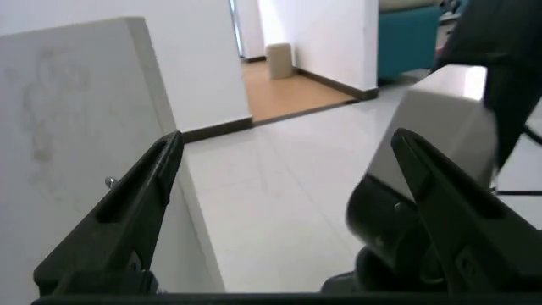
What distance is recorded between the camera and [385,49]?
2041mm

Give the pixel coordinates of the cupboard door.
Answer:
(76, 110)

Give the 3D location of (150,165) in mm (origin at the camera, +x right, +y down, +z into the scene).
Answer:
(-44, 3, 102)

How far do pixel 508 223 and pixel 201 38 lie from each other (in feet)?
5.38

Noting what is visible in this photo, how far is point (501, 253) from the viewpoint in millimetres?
70

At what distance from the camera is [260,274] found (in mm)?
847

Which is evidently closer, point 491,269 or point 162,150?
point 491,269

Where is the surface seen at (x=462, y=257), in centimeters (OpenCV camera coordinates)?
(5.9, 3.1, 8.4)

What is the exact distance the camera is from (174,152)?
115 mm

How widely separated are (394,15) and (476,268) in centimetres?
230.2

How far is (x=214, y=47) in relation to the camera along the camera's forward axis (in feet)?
5.06

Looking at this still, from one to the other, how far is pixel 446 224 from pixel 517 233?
0.02 metres

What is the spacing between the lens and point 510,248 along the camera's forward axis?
71 mm

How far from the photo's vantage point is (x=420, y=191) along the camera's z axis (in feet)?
0.35

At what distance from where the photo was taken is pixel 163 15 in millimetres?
1419

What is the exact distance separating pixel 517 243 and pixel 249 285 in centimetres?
84.0
